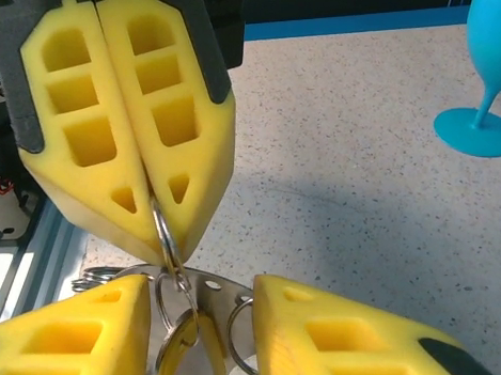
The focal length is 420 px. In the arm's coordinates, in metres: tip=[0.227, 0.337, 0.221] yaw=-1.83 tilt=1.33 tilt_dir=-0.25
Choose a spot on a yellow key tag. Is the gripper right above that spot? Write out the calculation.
Yellow key tag: pixel (187, 369)
Spot straight below the gripper: (204, 321)
Offset right in the picture ≈ -0.005 m
Offset up in the picture ≈ -0.008 m
Picture right, in the arm's axes = (cos(yaw), sin(yaw)) = (cos(-1.83), sin(-1.83)) = (-0.256, -0.967)
Picture up, in the arm's axes = (-sin(yaw), cos(yaw)) = (0.967, -0.256)
Move = offset right * picture right + offset up * picture up = -0.005 * (-0.256, -0.967) + (-0.008) * (0.967, -0.256) = (-0.006, 0.007) m
Goal = tip + move = (0.227, 0.337) + (-0.006, 0.007) = (0.221, 0.344) m
Length of the move = sqrt((-0.006)^2 + 0.007^2) = 0.009 m
Lined up (within 0.02 m)? 0.009 < 0.02, so yes
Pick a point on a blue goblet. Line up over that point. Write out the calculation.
Blue goblet: pixel (500, 25)
Spot straight below the gripper: (204, 321)
Offset right in the picture ≈ 0.228 m
Offset up in the picture ≈ 0.250 m
Picture right, in the arm's axes = (cos(yaw), sin(yaw)) = (cos(-1.83), sin(-1.83)) = (-0.256, -0.967)
Picture up, in the arm's axes = (-sin(yaw), cos(yaw)) = (0.967, -0.256)
Move = offset right * picture right + offset up * picture up = 0.228 * (-0.256, -0.967) + 0.250 * (0.967, -0.256) = (0.183, -0.284) m
Goal = tip + move = (0.227, 0.337) + (0.183, -0.284) = (0.410, 0.053) m
Length of the move = sqrt(0.183^2 + (-0.284)^2) = 0.338 m
Lined up before the move (within 0.02 m)? 0.338 >= 0.02, so no
